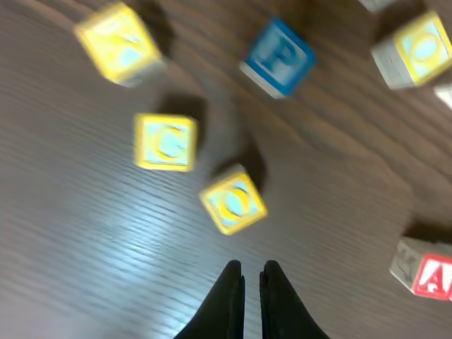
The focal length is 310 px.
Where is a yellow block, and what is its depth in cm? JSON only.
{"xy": [165, 132], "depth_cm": 17.1}
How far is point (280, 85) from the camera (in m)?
0.17
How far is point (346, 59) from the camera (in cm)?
20.2
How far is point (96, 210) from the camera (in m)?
0.20
